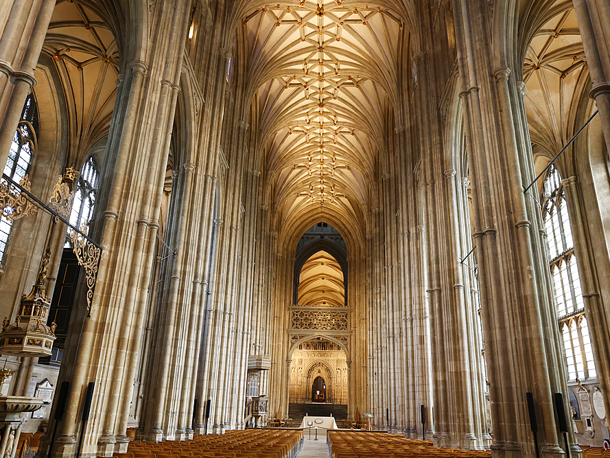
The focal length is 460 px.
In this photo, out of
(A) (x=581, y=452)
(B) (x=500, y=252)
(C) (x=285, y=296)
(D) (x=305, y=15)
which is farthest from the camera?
(C) (x=285, y=296)

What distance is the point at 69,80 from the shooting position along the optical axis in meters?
18.4

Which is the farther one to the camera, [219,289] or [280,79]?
[280,79]

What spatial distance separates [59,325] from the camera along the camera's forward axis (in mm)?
18868

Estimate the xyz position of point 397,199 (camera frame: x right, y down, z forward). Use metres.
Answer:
(5.06, -1.61, 24.70)

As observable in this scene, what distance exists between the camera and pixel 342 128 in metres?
32.7

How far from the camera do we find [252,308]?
29.2 meters

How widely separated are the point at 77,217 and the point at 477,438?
18.0 meters

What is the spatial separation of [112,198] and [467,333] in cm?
1046

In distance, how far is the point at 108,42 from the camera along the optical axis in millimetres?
16681

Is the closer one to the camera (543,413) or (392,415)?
(543,413)

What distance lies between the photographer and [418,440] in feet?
51.0

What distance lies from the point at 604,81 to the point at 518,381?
5.62m

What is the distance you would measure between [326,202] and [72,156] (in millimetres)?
26287

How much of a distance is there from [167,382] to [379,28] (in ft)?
62.8

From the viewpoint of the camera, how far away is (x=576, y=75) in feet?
54.8

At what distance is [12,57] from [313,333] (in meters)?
34.7

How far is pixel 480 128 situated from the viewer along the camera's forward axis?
10852mm

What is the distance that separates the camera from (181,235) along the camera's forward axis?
1463cm

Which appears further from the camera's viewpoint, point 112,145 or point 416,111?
point 416,111

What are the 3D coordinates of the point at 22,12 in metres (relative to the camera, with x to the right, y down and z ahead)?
(-3.85, -2.96, 6.32)

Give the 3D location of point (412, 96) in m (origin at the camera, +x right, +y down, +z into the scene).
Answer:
(5.10, -6.30, 21.51)

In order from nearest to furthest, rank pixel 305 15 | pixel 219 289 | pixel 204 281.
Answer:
pixel 204 281
pixel 219 289
pixel 305 15
